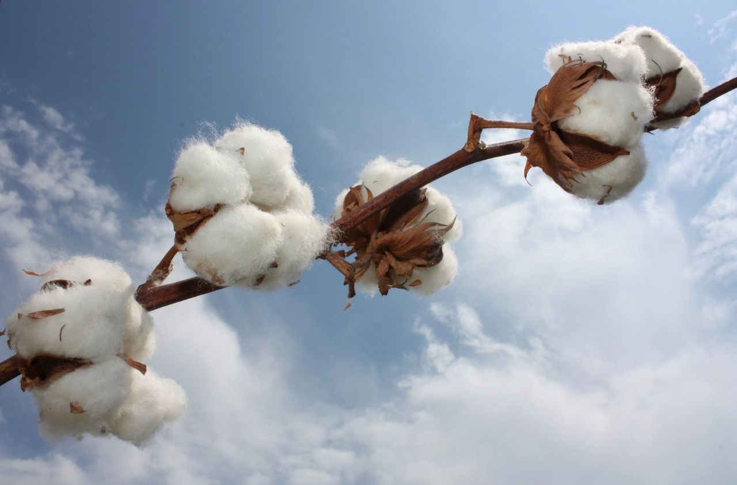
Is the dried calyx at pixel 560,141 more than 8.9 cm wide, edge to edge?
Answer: no
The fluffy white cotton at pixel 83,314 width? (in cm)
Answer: about 4.8 cm
